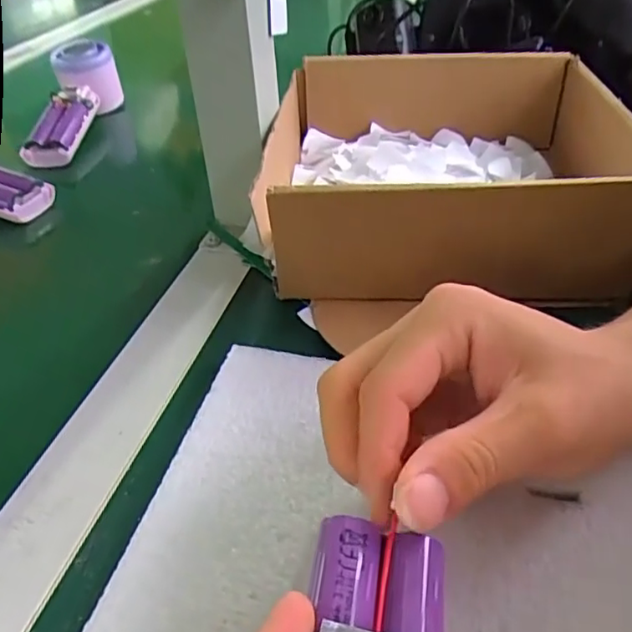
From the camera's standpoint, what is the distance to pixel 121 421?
0.908 ft

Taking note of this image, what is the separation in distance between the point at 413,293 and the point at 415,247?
0.03m

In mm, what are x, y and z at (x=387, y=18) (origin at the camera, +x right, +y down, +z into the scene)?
(60, -252, 507)

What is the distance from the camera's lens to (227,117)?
35.7cm

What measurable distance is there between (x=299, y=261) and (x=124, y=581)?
17.2cm

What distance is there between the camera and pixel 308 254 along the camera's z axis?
312 millimetres

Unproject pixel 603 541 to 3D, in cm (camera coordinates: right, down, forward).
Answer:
(10.1, 8.0, 21.2)

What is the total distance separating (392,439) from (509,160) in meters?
0.30

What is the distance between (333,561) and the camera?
0.16 metres

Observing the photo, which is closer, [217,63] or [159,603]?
[159,603]

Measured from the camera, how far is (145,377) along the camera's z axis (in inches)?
11.71

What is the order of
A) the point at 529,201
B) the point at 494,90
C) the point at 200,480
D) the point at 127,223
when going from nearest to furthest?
the point at 200,480 < the point at 529,201 < the point at 494,90 < the point at 127,223

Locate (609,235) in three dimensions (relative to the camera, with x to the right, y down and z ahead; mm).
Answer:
(145, -40, 297)

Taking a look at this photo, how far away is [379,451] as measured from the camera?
17.9 centimetres

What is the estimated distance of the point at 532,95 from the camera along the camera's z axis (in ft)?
1.59

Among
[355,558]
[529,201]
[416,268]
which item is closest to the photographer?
[355,558]

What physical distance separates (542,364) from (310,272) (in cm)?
15.9

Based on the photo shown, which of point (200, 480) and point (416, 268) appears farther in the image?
point (416, 268)

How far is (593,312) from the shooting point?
1.067 feet

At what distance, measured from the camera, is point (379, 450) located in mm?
179

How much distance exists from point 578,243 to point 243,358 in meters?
0.18

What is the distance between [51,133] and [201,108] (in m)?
0.21

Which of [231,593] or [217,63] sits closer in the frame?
[231,593]
